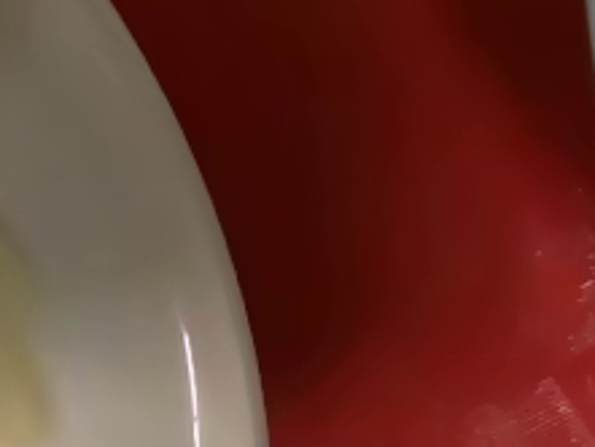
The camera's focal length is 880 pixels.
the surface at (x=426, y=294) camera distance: 10 cm
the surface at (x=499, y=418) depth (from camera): 10 cm
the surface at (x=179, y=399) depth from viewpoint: 11 cm
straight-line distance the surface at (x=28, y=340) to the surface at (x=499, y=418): 6 cm
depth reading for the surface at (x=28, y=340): 11 cm
